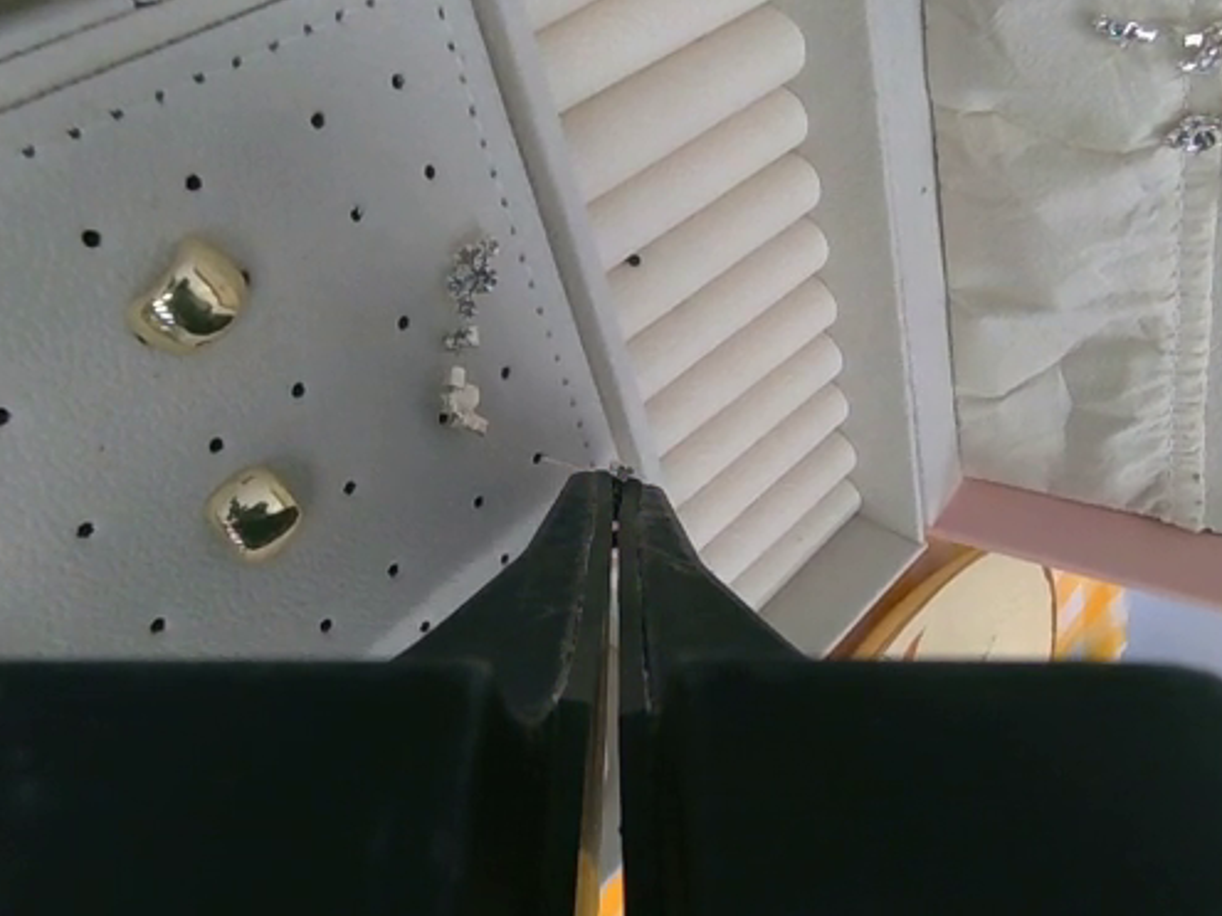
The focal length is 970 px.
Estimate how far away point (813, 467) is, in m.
0.22
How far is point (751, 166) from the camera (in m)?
0.17
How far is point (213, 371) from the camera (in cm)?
11.1
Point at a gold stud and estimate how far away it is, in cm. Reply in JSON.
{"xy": [196, 299], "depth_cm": 10.5}
